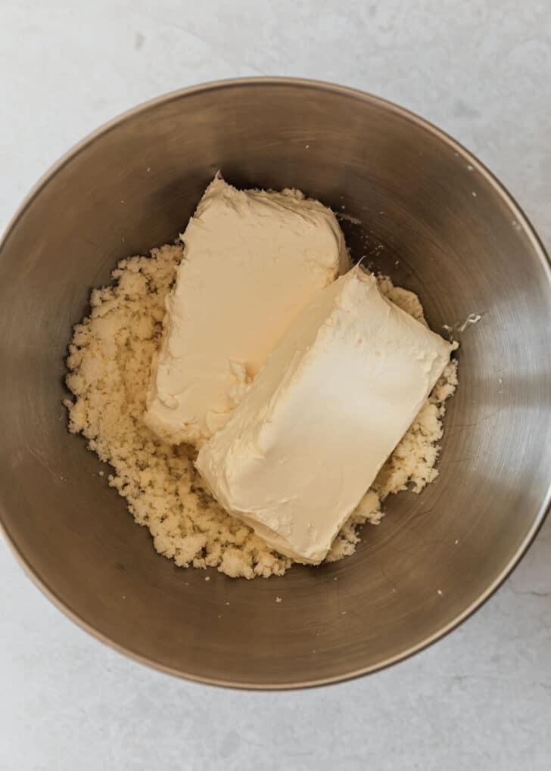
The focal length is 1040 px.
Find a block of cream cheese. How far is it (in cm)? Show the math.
Position in the image: (323, 417)
Opposite edges: (253, 528), (393, 303)
Size in the image = √((393 - 253)² + (528 - 303)²) = 265 px
Actual size ≈ 10.0 cm
Depth = focal length × actual size / size in the image = 1040 × 10.0 / 265 = 39.2 cm
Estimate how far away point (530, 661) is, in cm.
43.7
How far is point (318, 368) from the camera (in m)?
0.384
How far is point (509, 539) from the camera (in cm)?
37.2
